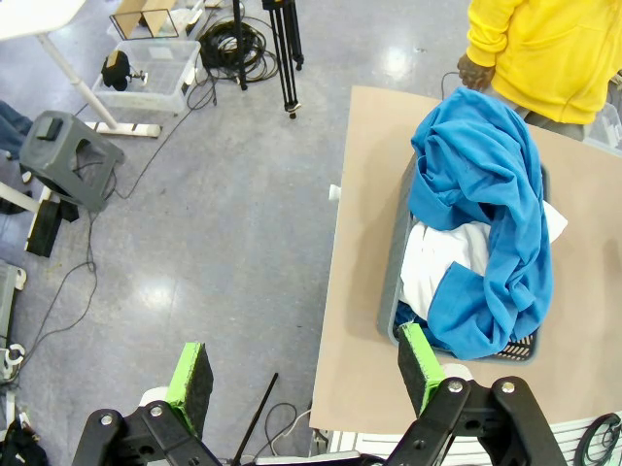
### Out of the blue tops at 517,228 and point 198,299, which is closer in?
The blue tops at 517,228.

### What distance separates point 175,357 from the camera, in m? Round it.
1.32 meters.

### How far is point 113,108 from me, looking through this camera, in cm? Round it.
160 centimeters.

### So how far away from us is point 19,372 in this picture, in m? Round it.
1.26 meters.

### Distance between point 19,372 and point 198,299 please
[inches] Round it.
45 inches.

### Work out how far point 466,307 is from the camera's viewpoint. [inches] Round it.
15 inches.

